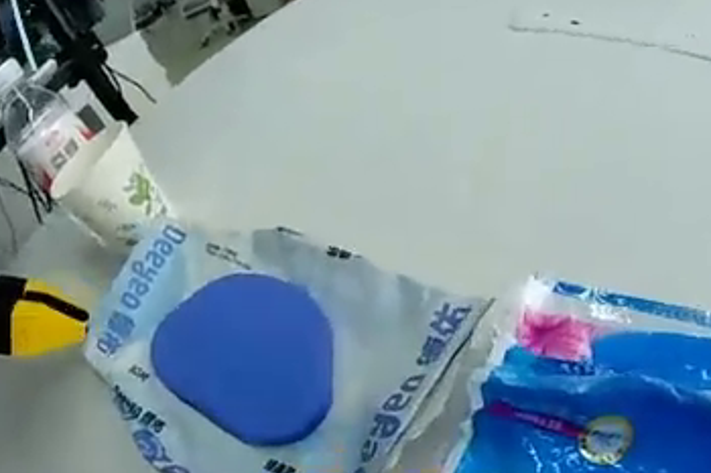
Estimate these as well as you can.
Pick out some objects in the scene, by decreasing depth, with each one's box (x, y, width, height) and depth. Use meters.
paper cup: [51, 126, 116, 122]; 0.238 m
blue rounded object: [150, 274, 183, 173]; 0.183 m

